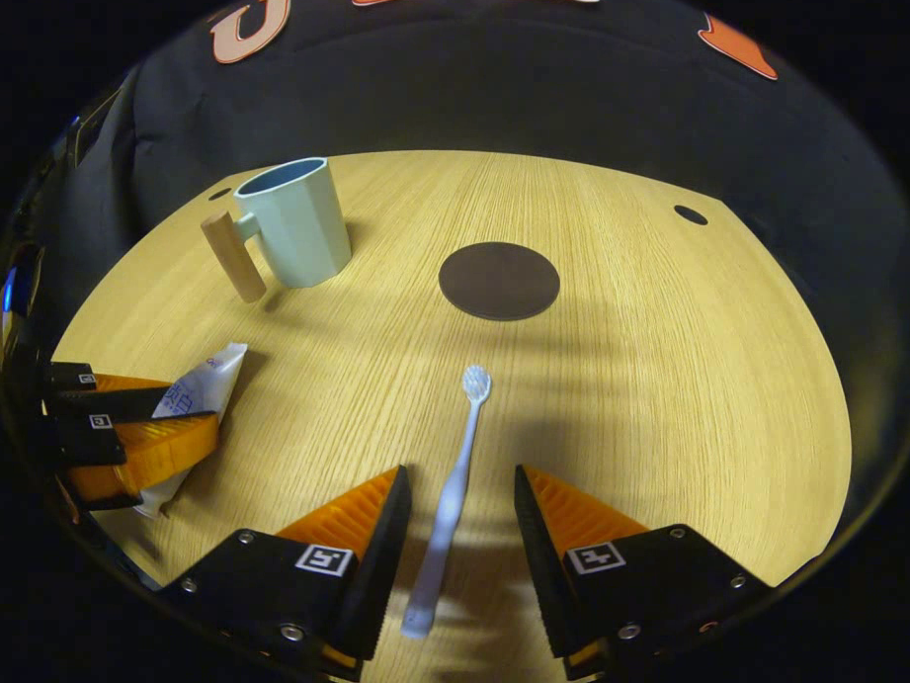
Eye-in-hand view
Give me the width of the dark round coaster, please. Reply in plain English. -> Around 9.3 centimetres, I'd say.
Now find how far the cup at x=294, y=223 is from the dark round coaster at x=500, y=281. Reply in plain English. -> Just about 15.9 centimetres.
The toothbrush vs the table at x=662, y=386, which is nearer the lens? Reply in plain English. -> It looks like the toothbrush is nearer.
